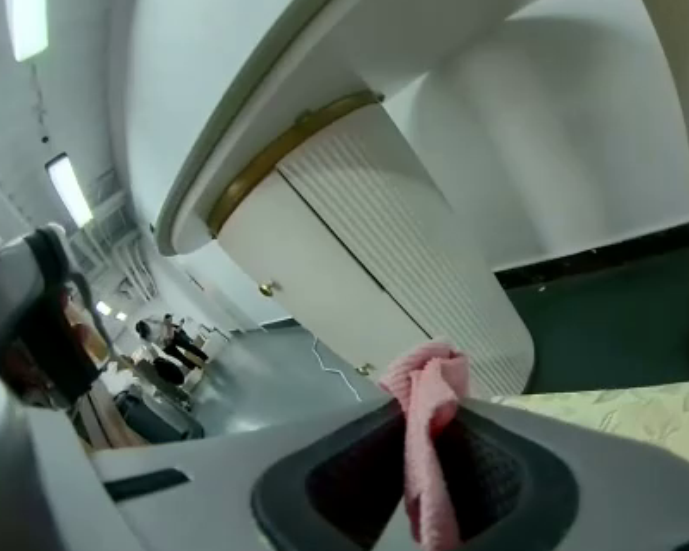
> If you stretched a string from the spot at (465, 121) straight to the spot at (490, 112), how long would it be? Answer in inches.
2.6 in
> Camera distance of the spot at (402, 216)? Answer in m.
0.369 m
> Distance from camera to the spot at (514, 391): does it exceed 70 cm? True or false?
False
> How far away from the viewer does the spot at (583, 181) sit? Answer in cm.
44.7 cm
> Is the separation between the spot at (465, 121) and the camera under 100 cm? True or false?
True
